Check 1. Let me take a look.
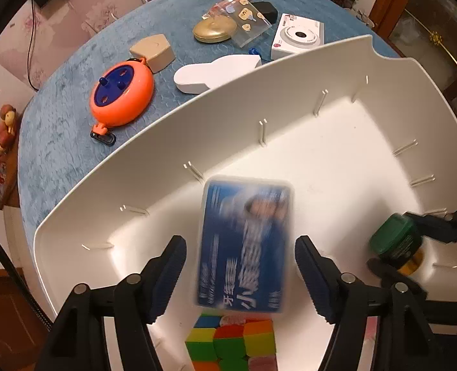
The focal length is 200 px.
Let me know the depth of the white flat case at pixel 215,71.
16.1 centimetres.
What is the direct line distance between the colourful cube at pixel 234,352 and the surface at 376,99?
23.0 centimetres.
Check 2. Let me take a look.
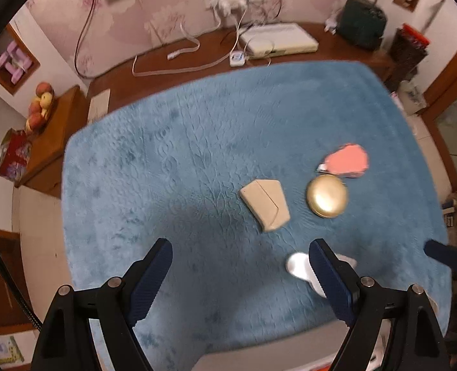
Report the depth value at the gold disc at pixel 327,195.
21.4 centimetres.
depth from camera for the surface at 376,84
27.1 centimetres.
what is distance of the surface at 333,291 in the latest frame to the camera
7.2 centimetres.
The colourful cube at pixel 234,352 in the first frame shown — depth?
8.5 centimetres.
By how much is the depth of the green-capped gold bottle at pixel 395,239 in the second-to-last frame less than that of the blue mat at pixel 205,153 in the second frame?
15.7 centimetres.
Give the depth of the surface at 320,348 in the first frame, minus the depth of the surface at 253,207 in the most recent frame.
-8.9 centimetres.
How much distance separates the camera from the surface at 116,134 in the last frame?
28.4 centimetres.
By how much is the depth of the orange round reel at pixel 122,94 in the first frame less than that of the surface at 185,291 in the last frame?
6.0 centimetres.
